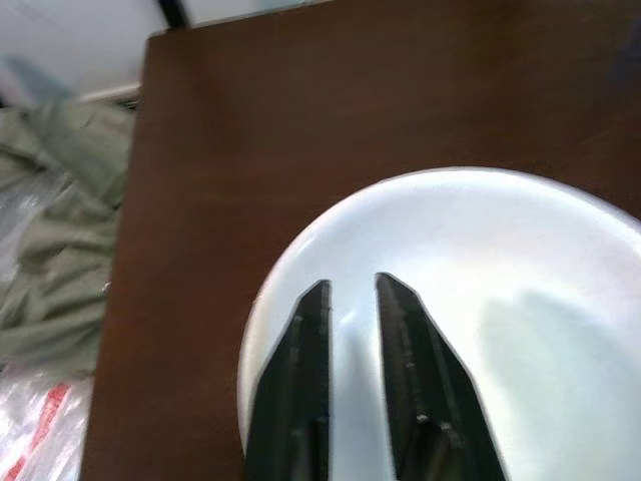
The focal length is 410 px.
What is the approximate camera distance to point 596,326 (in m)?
0.139

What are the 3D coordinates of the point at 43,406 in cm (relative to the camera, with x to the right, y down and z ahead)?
(-36.3, 21.4, 53.2)

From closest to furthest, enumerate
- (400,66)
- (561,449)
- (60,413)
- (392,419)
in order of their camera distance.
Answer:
(392,419) < (561,449) < (400,66) < (60,413)

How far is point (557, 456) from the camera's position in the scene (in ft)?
0.417

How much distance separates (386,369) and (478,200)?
91mm

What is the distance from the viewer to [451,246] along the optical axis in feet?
0.528

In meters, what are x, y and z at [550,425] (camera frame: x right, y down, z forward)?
(0.073, 0.060, 0.132)

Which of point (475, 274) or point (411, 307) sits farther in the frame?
point (475, 274)

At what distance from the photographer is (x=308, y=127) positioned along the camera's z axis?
0.268m

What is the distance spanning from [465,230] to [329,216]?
53 mm

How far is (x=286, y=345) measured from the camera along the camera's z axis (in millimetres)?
80

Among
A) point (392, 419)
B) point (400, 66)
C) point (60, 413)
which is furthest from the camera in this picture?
point (60, 413)

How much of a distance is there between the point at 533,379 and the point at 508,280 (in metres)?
0.036

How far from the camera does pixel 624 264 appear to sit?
133 mm

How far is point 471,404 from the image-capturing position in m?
0.068

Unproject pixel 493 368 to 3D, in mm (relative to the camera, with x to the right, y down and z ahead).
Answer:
(60, 45, 145)

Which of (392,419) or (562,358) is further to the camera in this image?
(562,358)

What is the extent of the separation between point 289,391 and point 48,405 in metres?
0.610

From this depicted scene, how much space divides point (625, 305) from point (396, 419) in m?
0.106

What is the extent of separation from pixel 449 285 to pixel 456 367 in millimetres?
91

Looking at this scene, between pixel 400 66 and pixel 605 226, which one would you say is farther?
pixel 400 66

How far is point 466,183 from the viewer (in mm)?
151

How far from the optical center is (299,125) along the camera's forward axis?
27.1 cm
